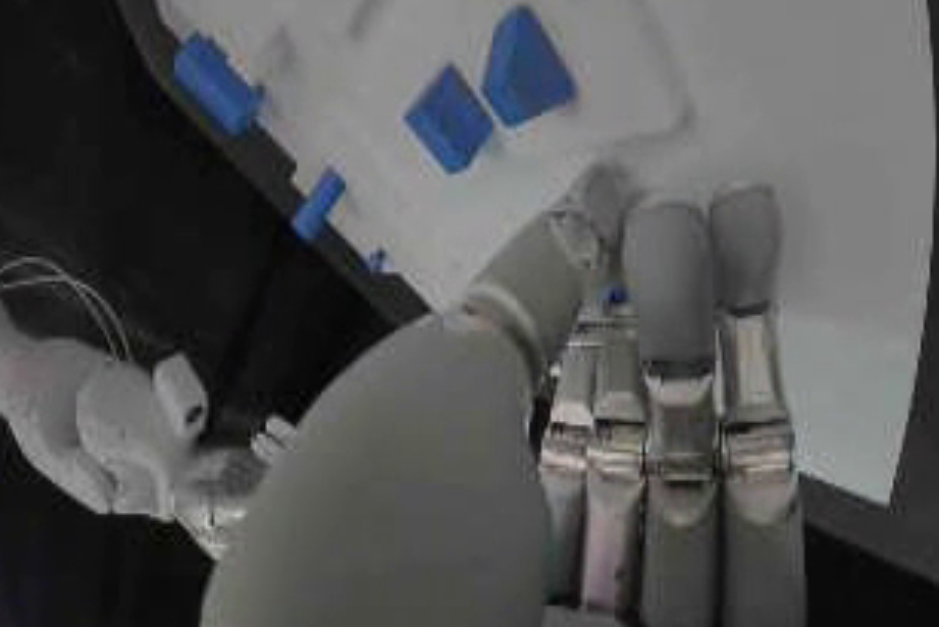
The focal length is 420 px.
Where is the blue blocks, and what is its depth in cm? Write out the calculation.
Pixel: (533, 71)
Opposite edges: (496, 26), (543, 115)
Apparent span = √((543 − 496)² + (115 − 26)²) = 101 px
Real span ≈ 2.0 cm
Distance from the camera = focal length × real span ÷ apparent span = 420 × 2.0 ÷ 101 = 8.3 cm
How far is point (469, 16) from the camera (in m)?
0.095
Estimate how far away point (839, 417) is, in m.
0.125
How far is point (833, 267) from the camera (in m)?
0.088
